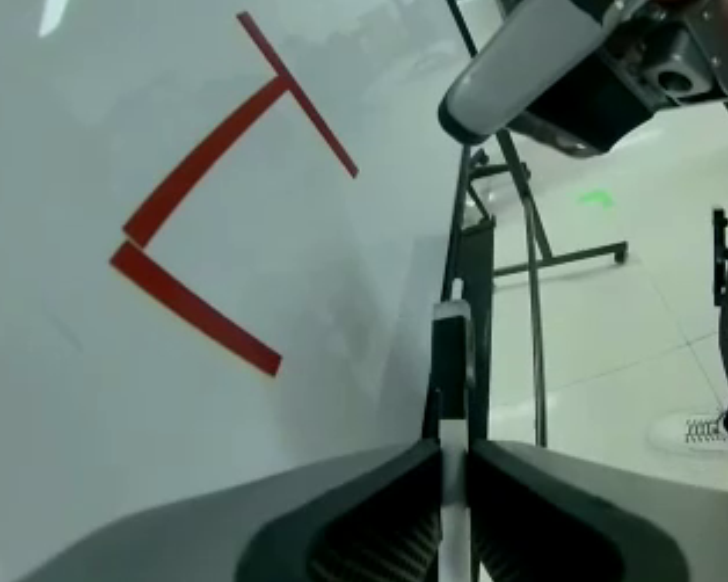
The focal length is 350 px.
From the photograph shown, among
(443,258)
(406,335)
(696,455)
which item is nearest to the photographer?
(406,335)

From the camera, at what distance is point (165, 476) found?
0.11 m

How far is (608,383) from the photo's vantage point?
0.90m

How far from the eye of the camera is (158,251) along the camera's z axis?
0.13m

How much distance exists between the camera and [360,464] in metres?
0.09

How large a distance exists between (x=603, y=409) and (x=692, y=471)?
12.47 inches

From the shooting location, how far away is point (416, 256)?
28.9 cm

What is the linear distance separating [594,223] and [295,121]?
157.6cm

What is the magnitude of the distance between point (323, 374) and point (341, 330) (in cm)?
2.9

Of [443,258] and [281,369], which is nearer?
[281,369]

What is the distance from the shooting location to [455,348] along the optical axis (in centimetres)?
12.2

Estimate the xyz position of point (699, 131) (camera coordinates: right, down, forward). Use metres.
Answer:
(1.855, -0.935, 1.279)

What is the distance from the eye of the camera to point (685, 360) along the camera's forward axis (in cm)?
77.9

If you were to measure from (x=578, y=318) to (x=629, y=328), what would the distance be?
189 mm

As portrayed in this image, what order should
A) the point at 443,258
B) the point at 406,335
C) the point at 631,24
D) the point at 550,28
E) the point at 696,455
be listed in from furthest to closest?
the point at 696,455
the point at 443,258
the point at 406,335
the point at 631,24
the point at 550,28

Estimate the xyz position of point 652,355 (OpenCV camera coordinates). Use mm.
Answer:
(899, 224, 854)

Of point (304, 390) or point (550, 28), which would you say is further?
point (304, 390)

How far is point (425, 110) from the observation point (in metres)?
0.37

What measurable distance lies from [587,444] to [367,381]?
979 millimetres

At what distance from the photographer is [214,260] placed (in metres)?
0.14

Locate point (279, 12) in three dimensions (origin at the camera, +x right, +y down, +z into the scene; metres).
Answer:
(-0.063, -0.175, 0.192)

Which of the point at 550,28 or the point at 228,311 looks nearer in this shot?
the point at 550,28
